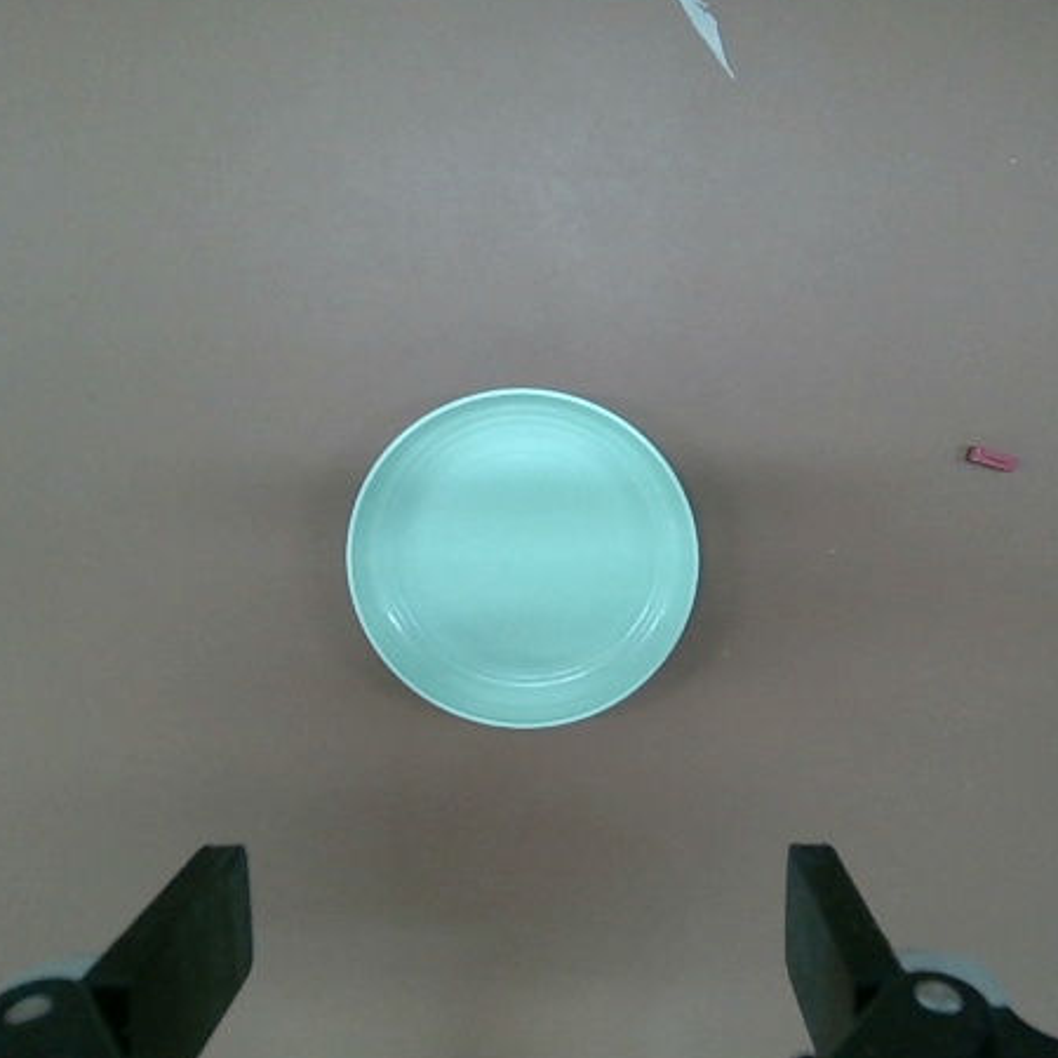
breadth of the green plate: 19.5 cm
